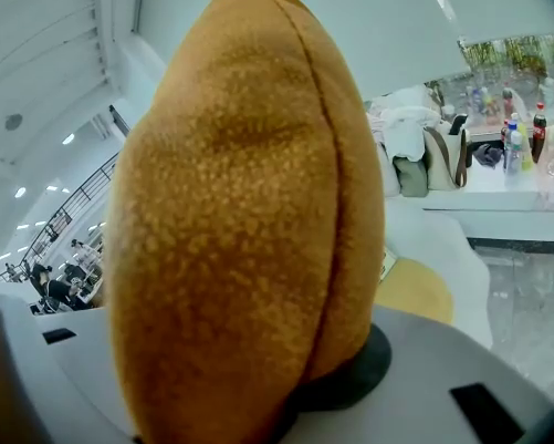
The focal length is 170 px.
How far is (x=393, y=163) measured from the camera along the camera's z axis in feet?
2.042

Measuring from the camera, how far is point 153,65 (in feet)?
3.021

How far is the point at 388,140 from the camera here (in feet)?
1.914

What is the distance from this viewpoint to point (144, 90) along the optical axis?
3.603 feet

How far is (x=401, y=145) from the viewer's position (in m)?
0.532

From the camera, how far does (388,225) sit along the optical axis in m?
0.706

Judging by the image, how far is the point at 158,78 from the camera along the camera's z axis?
3.223 feet

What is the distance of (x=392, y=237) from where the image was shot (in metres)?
0.681
